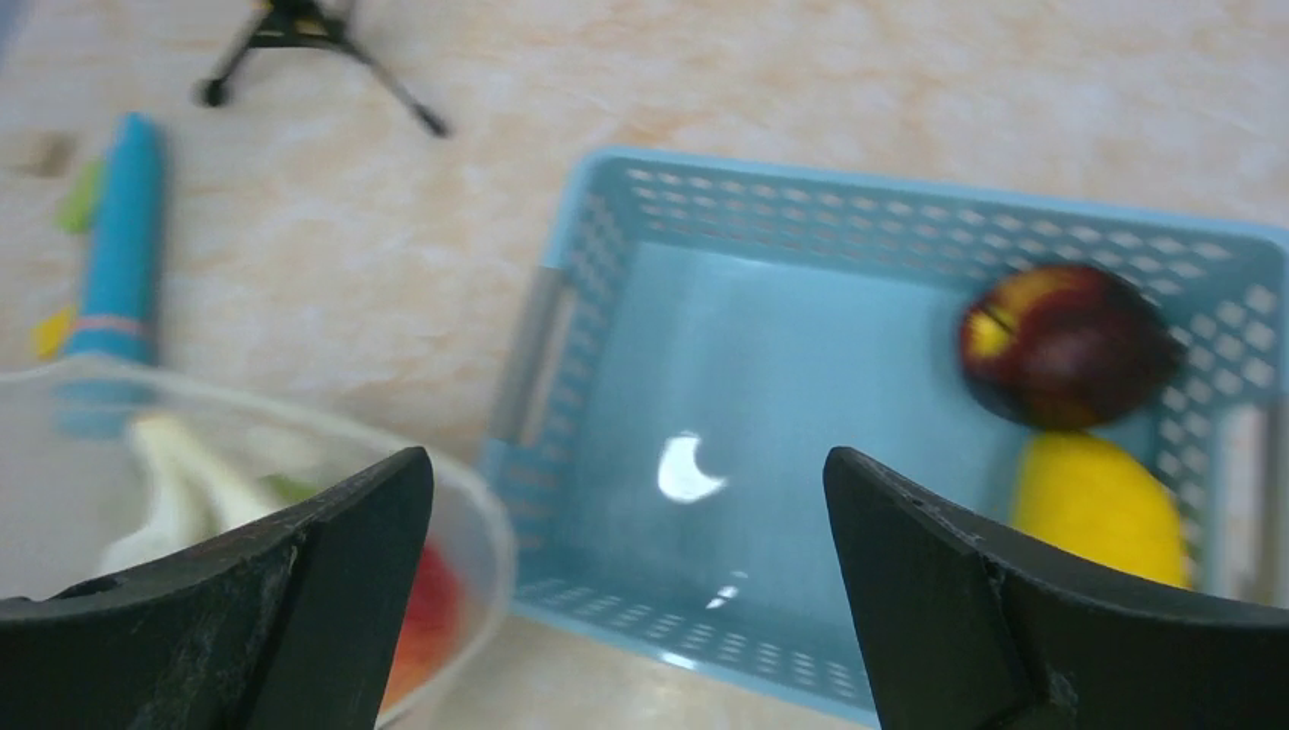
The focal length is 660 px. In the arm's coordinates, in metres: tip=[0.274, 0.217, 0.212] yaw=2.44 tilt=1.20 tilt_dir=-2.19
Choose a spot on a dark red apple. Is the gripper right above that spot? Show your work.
Dark red apple: pixel (1072, 353)
Where the gripper would land: (713, 533)
Offset right in the image ≈ 0.153 m
Offset up in the image ≈ 0.062 m
Image right, in the arm's axes = (cos(yaw), sin(yaw)) = (cos(2.44), sin(2.44)) = (-0.764, 0.645)
Image up, in the arm's axes = (-sin(yaw), cos(yaw)) = (-0.645, -0.764)
Move = offset right × image right + offset up × image up = 0.153 × (-0.764, 0.645) + 0.062 × (-0.645, -0.764) = (-0.157, 0.051) m
Goal = tip + move = (0.274, 0.217) + (-0.157, 0.051) = (0.117, 0.268) m
Distance to move = √((-0.157)² + 0.051²) = 0.165 m
Lined up (within 0.02 m)? 0.165 ≥ 0.02, so no
